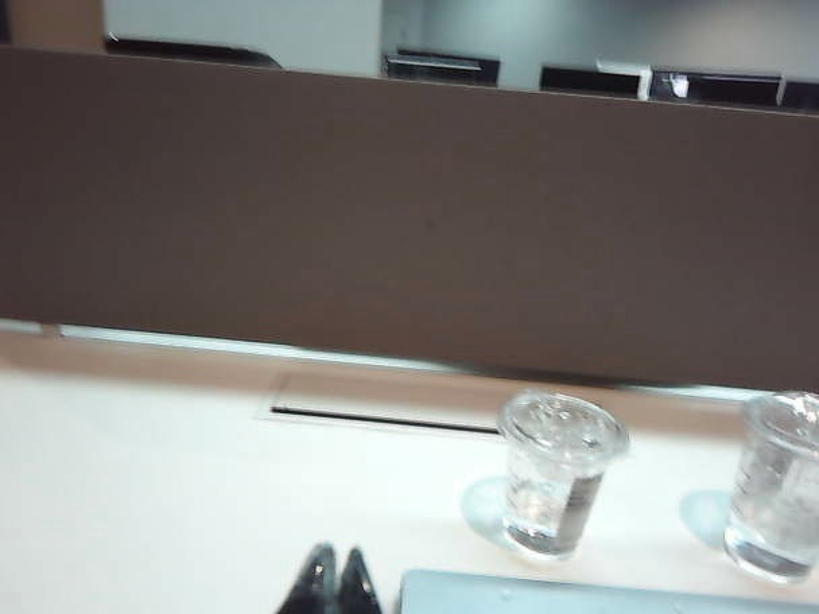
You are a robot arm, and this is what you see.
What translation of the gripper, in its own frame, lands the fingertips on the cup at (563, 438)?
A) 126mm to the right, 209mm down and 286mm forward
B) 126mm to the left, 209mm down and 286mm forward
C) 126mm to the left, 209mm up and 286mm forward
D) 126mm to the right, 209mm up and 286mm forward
A)

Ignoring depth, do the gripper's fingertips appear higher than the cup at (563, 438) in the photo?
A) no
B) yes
A)

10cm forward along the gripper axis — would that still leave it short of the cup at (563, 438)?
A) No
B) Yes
B)

